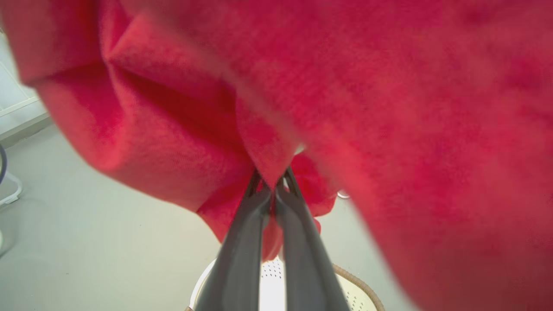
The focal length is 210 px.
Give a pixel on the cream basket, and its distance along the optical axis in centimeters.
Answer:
(358,290), 33.0 centimeters

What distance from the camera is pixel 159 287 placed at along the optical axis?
50.5 centimetres

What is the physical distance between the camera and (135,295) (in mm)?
489

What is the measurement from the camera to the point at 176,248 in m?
0.58

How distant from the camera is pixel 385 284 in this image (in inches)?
17.80

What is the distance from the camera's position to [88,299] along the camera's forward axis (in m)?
0.49

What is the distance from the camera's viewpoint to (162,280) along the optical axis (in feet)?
1.71
